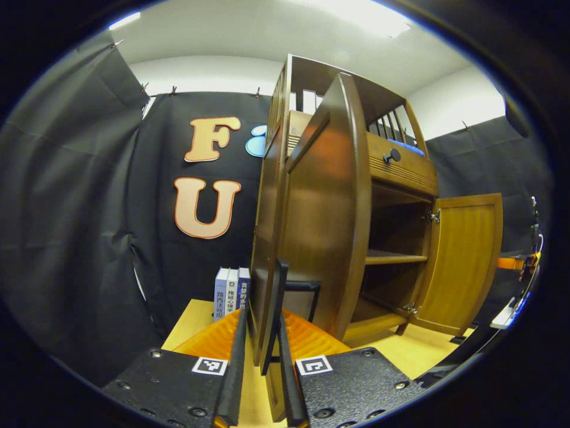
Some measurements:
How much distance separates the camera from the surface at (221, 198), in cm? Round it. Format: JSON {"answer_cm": 86}
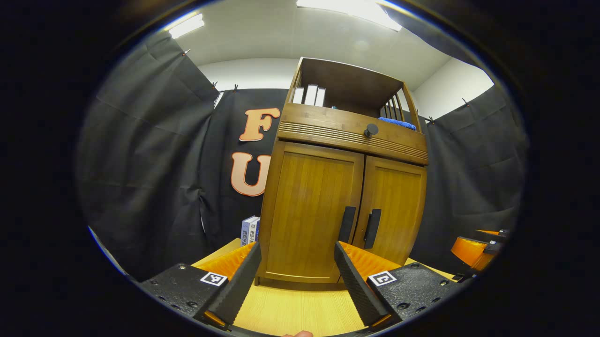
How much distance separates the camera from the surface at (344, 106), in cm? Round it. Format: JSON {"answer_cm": 88}
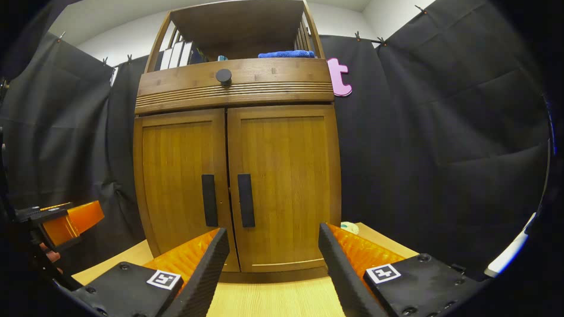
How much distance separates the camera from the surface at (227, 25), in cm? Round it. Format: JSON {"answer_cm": 65}
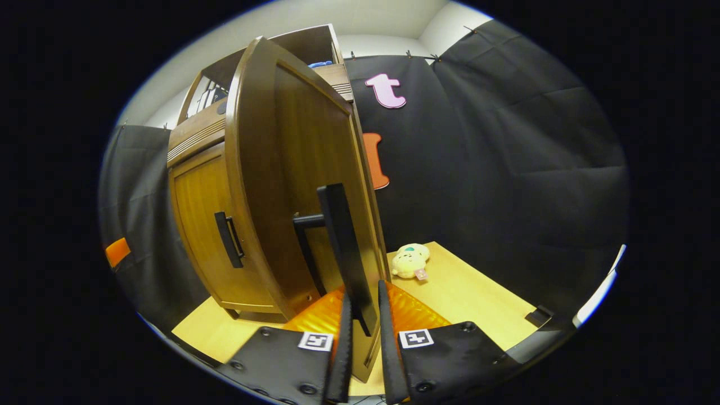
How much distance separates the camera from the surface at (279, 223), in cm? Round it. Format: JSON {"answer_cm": 12}
